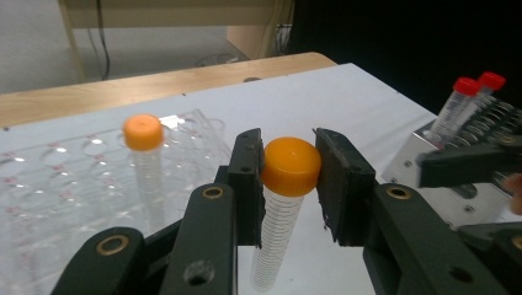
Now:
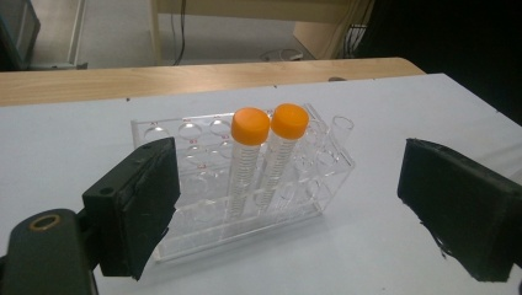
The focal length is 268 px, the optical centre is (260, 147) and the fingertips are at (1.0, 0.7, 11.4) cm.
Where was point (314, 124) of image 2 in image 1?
[202, 129]
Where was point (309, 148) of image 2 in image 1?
[197, 154]
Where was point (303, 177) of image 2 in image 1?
[188, 185]
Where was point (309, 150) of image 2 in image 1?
[196, 156]
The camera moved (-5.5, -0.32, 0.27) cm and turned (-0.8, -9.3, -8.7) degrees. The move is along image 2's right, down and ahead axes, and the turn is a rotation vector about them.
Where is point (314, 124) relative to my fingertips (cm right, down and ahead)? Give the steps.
Same point in image 1: (202, 129)
Lens distortion: small
Corrected for the turn = (202, 129) rotated by (0.8, 9.3, 8.7) degrees = (250, 121)
Shift in x = 250 - 314 = -64 px
Pixels from centre = 250 - 260 = -10 px
Depth = (focal length * move right - pixels from centre * move ahead) / shift = (268 * (-5.5) - (-10) * 0.27) / (-64) = (-1474 - (-2.7)) / (-64) = -1471.3 / (-64) = 23.0 cm
Right of the camera = (x - centre x) * depth / focal length = (314 - 260) * 23.0 / 268 = 4.6 cm
Down from the camera = (y - centre y) * depth / focal length = (124 - 147) * 23.0 / 268 = -2.0 cm
Offset = (right, down, depth) - fingertips = (4.6, -2.0, 23.0) - (1.0, 0.7, 11.4) = (3.6, -2.7, 11.6) cm
Is that point where the fingertips would close? no
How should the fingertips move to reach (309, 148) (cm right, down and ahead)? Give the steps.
Same point in image 1: (197, 154)
Lens distortion: small
Corrected for the turn = (197, 154) rotated by (0.8, 9.3, 8.7) degrees = (241, 144)
Shift in x = 241 - 309 = -68 px
Pixels from centre = 241 - 260 = -19 px
Depth = (focal length * move right - pixels from centre * move ahead) / shift = (268 * (-5.5) - (-19) * 0.27) / (-68) = (-1474 - (-5.13)) / (-68) = -1468.87 / (-68) = 21.6 cm
Right of the camera = (x - centre x) * depth / focal length = (309 - 260) * 21.6 / 268 = 3.9 cm
Down from the camera = (y - centre y) * depth / focal length = (148 - 147) * 21.6 / 268 = 0.1 cm
Offset = (right, down, depth) - fingertips = (3.9, 0.1, 21.6) - (1.0, 0.7, 11.4) = (2.9, -0.6, 10.2) cm
Is that point where the fingertips would close? no
